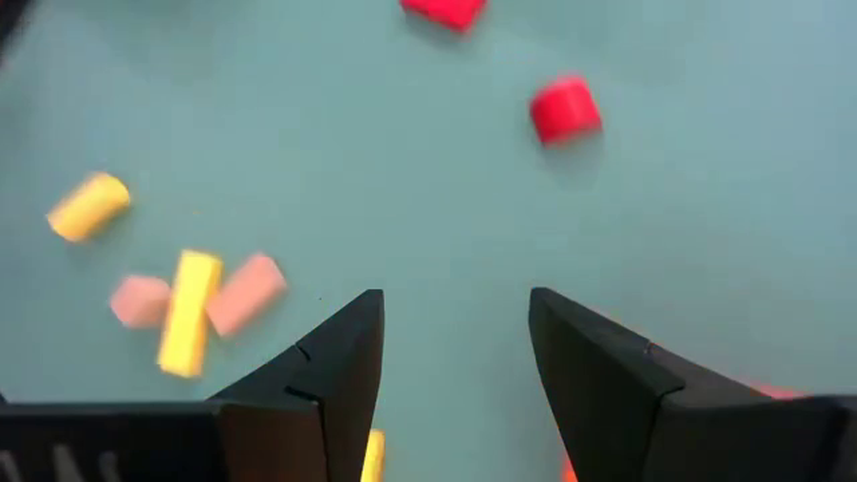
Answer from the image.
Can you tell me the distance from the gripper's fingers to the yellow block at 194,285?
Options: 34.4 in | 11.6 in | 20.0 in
11.6 in
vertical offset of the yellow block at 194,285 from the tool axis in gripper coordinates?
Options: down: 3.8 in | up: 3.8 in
down: 3.8 in
